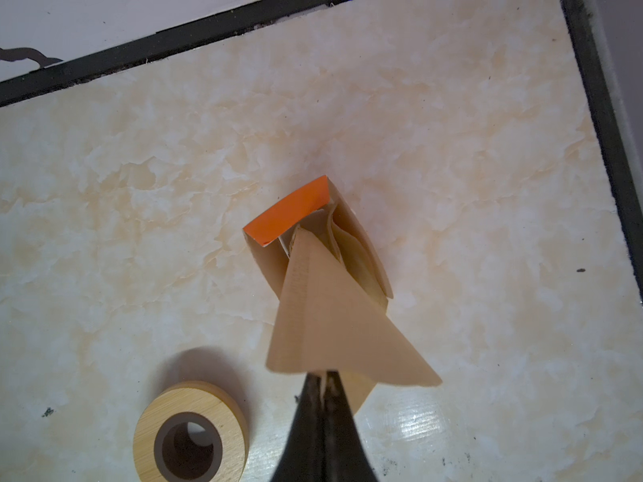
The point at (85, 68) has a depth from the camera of 28.0 cm.
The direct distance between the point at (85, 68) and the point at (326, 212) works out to 32.5 cm.
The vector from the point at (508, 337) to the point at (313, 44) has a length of 31.7 cm.
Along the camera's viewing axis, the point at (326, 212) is 15.4 cm out.
